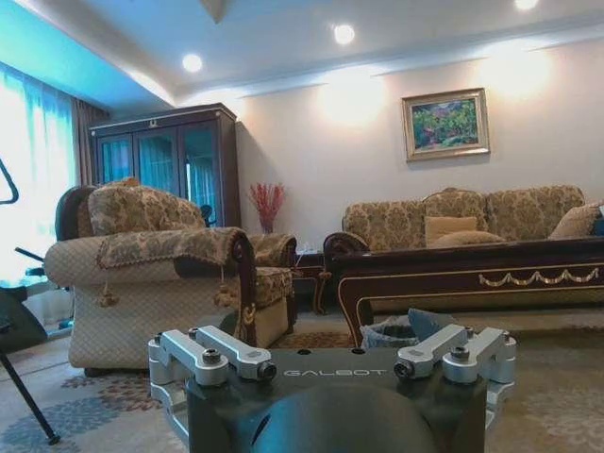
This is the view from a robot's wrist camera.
Input: Depth estimate for the spot at (586, 310), please.
Output: The range from the camera to the spot at (586, 310) is 2.47 m.
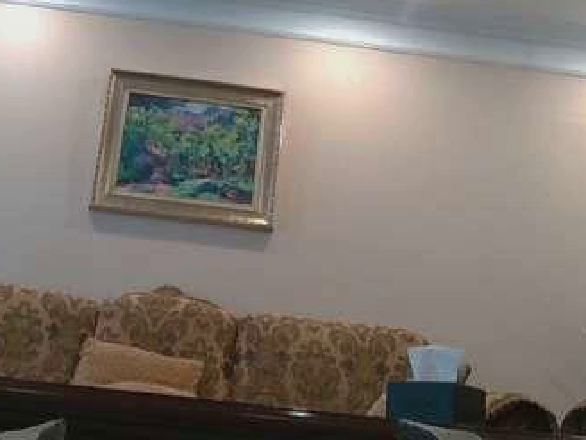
Input: Depth estimate for the spot at (415, 59), please.
Output: The range from the camera to the spot at (415, 59) is 3.46 m.
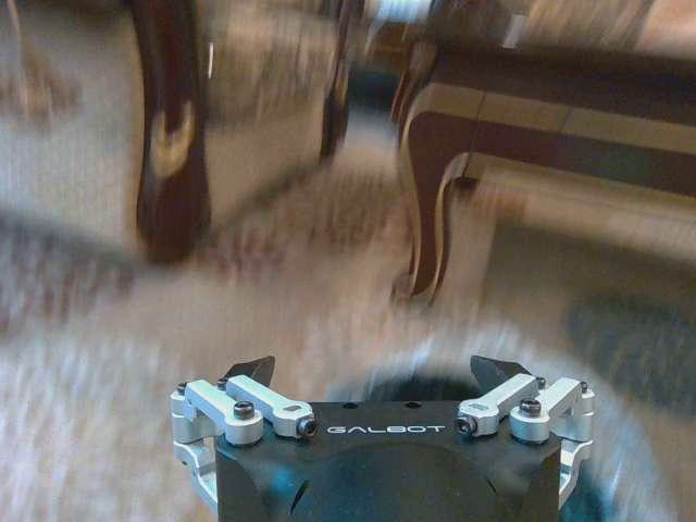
Input: Depth estimate for the spot at (77, 41), please.
Output: The range from the camera to the spot at (77, 41) is 0.66 m.
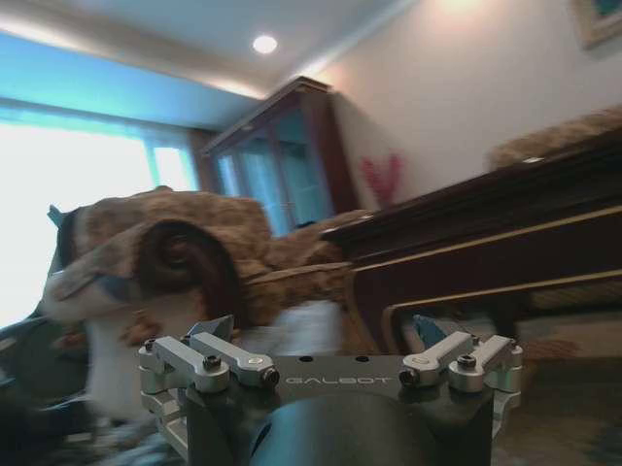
Input: Depth estimate for the spot at (435, 270), please.
Output: The range from the camera to the spot at (435, 270) is 0.73 m.
